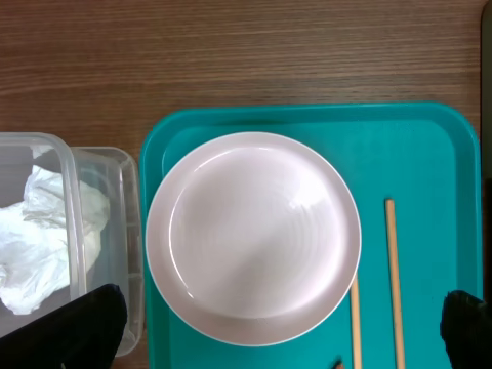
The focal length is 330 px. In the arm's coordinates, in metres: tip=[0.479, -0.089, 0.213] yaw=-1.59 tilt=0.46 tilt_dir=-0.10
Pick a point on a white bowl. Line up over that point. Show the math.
White bowl: pixel (253, 236)
Spot straight below the gripper: (275, 221)
Error right in the image ≈ -0.020 m
Error up in the image ≈ -0.013 m
Image right, in the arm's axes = (cos(yaw), sin(yaw)) = (cos(-1.59), sin(-1.59)) = (-0.019, -1.000)
Image up, in the arm's axes = (-sin(yaw), cos(yaw)) = (1.000, -0.019)
Move = error right · image right + error up · image up = -0.020 · (-0.019, -1.000) + (-0.013) · (1.000, -0.019) = (-0.013, 0.020) m
Goal = tip + move = (0.479, -0.089) + (-0.013, 0.020) = (0.466, -0.069) m
Distance to move = √((-0.013)² + 0.020²) = 0.024 m
Lined up before moving (within 0.02 m)? 0.024 ≥ 0.02, so no
